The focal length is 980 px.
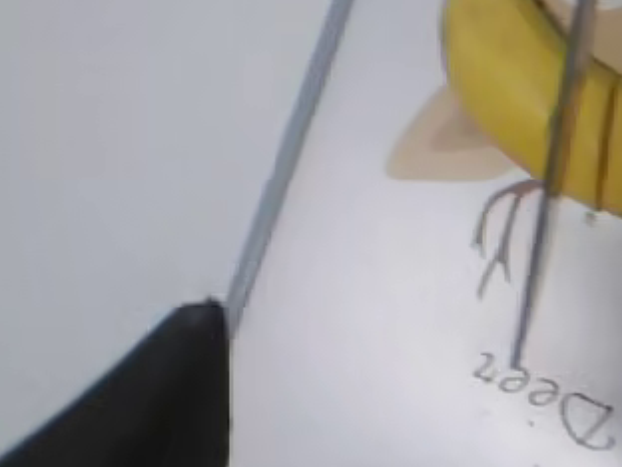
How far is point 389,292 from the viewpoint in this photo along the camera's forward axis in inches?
12.04

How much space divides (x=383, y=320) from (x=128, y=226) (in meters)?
0.095

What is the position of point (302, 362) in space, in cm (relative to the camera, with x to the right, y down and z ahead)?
(-0.2, 4.0, 31.5)

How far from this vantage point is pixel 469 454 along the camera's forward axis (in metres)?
0.296

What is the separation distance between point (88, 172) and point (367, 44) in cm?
10.8

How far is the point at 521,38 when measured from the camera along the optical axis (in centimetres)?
27.4

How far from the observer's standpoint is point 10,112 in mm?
358

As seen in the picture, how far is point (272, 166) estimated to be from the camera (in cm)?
32.1

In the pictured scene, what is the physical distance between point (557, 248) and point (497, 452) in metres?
0.062

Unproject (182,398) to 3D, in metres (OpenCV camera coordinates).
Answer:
(-0.013, 0.016, 0.104)

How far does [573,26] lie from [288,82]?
95mm

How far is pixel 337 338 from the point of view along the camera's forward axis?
1.021 feet

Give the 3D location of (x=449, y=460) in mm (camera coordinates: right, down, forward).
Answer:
(41, 67, 298)

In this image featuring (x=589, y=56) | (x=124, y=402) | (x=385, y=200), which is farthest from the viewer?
(x=385, y=200)

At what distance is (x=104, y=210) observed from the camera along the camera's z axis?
0.344 metres

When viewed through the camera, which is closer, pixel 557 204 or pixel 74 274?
pixel 557 204

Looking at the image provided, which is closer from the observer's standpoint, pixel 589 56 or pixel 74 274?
pixel 589 56

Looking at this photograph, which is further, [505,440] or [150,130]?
[150,130]

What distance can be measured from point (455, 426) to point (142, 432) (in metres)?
0.216

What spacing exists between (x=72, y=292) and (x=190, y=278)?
0.044 metres

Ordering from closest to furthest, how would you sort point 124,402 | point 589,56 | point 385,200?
point 124,402 → point 589,56 → point 385,200

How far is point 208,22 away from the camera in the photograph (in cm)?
33.1

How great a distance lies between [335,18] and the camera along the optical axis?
314 mm
